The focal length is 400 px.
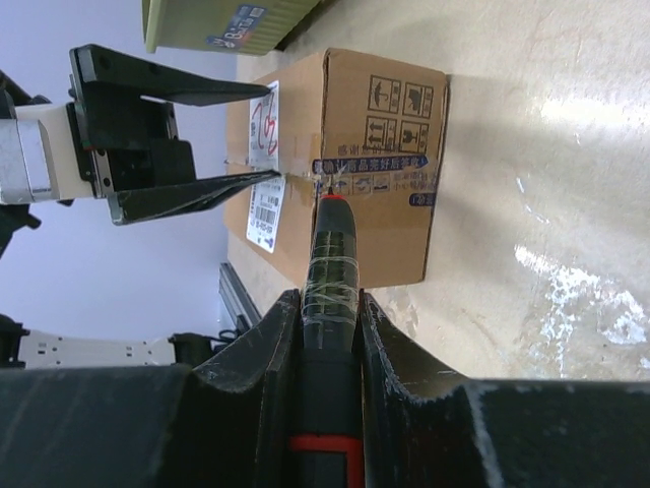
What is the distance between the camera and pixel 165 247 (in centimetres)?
85.5

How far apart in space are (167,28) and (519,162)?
0.381 metres

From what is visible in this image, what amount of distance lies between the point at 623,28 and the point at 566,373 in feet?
0.529

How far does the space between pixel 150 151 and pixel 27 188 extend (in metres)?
0.093

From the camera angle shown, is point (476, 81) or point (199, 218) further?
point (199, 218)

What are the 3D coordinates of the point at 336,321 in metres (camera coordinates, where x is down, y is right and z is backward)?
(0.021, 0.001, -0.116)

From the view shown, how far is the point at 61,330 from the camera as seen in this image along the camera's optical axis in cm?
82.9

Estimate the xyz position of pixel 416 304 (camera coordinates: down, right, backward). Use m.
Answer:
(0.041, 0.064, -0.306)

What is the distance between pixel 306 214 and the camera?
25.5cm

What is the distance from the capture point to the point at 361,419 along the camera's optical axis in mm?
101

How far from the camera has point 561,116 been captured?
0.646 ft

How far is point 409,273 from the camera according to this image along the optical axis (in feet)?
0.938

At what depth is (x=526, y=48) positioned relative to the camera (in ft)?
0.696

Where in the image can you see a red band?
(327, 443)

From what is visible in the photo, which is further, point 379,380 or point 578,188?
point 578,188

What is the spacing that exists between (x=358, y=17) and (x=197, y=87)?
0.573ft

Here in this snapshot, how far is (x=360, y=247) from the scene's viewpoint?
260mm
